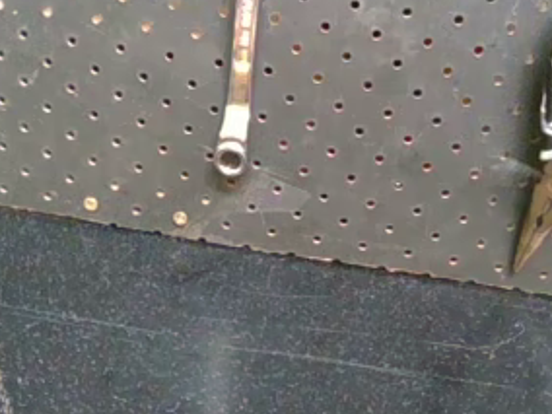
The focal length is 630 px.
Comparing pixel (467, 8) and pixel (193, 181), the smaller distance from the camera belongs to pixel (467, 8).
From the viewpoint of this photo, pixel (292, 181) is three hundred forty-seven millimetres away.
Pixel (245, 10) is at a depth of three hundred six millimetres.
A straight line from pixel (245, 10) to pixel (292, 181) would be ninety-five millimetres long.
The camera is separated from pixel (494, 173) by three hundred thirty-two millimetres.
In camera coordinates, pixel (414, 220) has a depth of three hundred forty-eight millimetres.
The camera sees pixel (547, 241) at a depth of three hundred forty-five millimetres.
